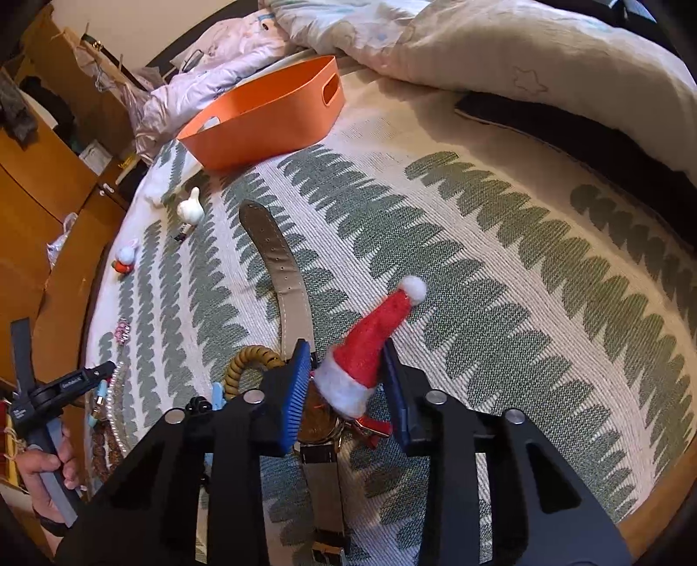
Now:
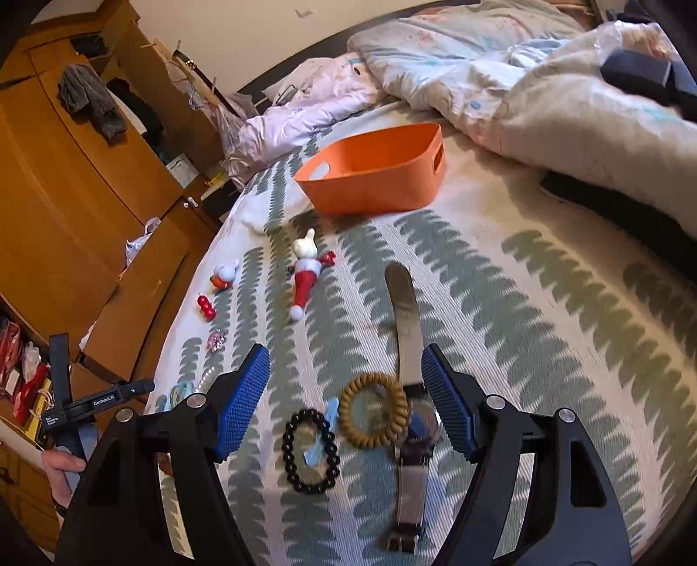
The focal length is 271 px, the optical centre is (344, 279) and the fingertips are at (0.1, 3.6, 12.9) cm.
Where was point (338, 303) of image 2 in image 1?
[216, 266]
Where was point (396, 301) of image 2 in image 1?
[265, 252]
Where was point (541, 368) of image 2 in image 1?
[472, 323]
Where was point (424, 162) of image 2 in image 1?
[310, 92]
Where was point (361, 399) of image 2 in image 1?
[247, 380]
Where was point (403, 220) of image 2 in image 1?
[288, 160]
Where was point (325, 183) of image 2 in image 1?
[205, 134]
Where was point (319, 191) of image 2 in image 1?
[201, 145]
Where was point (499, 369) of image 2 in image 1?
[411, 328]
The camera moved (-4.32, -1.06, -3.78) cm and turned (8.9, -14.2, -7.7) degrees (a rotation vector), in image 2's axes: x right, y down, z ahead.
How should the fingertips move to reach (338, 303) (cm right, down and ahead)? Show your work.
In image 1: (216, 266)
Lens distortion: too large to triangulate
Depth ≈ 24.8 cm
Right of the camera = (x − centre x) × depth / focal length = (338 − 344) × 24.8 / 271 = -0.5 cm
Down from the camera = (y − centre y) × depth / focal length = (303 − 279) × 24.8 / 271 = 2.2 cm
From the fingertips = (right, down, depth) − fingertips = (-0.5, 2.2, 24.8) − (0.1, 3.6, 12.9) = (-0.6, -1.4, 11.9) cm
Between the fingers? no
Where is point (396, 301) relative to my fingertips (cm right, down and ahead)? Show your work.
In image 1: (265, 252)
Lens distortion: small
Without the rotation = (265, 252) rotated by (-8.9, 14.2, 7.7) degrees = (336, 289)
Disparity in x = 336 − 396 = -60 px
Pixels from centre = 336 − 344 = -8 px
Depth = (focal length × move right − pixels from centre × move ahead) / disparity = (271 × (-4.32) − (-8) × (-3.78)) / (-60) = (-1170.72 − 30.24) / (-60) = -1200.96 / (-60) = 20.0 cm
Right of the camera = (x − centre x) × depth / focal length = (396 − 344) × 20.0 / 271 = 3.8 cm
Down from the camera = (y − centre y) × depth / focal length = (301 − 279) × 20.0 / 271 = 1.6 cm
From the fingertips = (right, down, depth) − fingertips = (3.8, 1.6, 20.0) − (0.1, 3.6, 12.9) = (3.7, -2.0, 7.1) cm
Between the fingers? no
